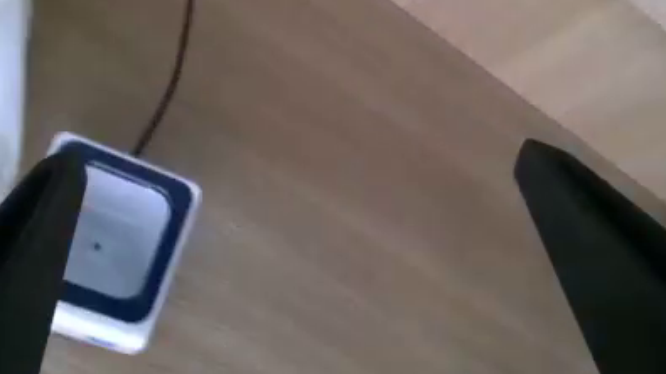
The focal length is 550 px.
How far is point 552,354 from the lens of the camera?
0.500 meters

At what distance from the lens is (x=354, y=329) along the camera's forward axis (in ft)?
1.346

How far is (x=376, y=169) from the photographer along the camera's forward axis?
0.457m

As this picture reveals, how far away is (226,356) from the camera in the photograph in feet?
1.174

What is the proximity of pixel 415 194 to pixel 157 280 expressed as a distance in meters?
0.227

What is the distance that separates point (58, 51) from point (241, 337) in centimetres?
23.1

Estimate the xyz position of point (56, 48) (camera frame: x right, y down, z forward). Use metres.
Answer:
(-0.187, -0.095, 0.349)

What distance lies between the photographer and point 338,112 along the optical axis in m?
0.452

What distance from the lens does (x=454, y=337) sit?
0.453 m

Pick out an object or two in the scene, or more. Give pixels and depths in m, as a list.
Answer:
- scanner (113, 251): 0.333 m

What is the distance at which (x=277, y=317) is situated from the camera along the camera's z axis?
1.254 feet

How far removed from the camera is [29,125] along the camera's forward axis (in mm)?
325

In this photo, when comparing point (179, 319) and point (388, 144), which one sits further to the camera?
point (388, 144)

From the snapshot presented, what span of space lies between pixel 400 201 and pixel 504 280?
11.9cm

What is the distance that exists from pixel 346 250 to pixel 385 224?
0.043 metres

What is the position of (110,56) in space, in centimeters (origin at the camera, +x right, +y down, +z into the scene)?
(-15.6, -9.2, 36.7)

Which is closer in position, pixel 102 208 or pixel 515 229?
pixel 102 208
